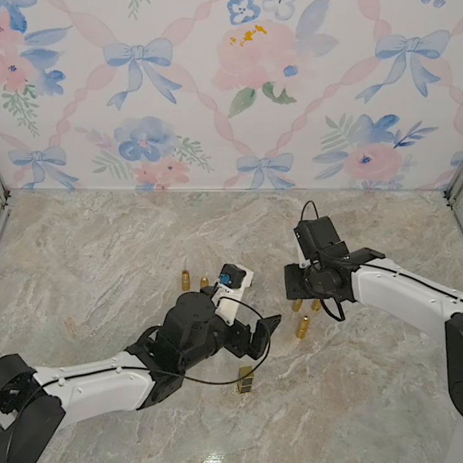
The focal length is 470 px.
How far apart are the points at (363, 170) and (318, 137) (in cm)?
16.9
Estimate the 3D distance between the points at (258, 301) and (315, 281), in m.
0.248
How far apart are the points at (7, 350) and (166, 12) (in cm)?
73.8
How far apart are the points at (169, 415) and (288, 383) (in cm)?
23.5
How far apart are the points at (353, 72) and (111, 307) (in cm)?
72.2
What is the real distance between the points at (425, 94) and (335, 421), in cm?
72.4
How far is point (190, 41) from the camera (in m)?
0.962
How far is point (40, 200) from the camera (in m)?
1.224
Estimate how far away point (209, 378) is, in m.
0.922
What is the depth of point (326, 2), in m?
0.903
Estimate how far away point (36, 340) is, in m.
0.969
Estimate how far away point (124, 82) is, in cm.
102.9
